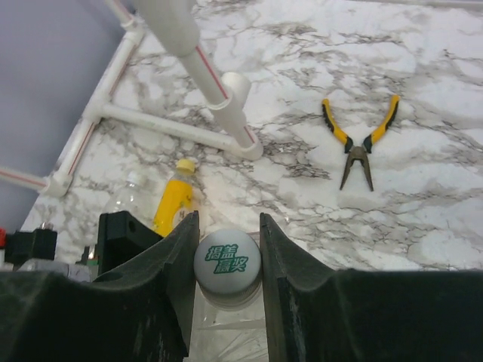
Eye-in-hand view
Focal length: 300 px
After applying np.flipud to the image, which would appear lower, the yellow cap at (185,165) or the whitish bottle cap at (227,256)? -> The yellow cap.
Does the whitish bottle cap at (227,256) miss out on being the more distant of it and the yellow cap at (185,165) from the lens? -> Yes.
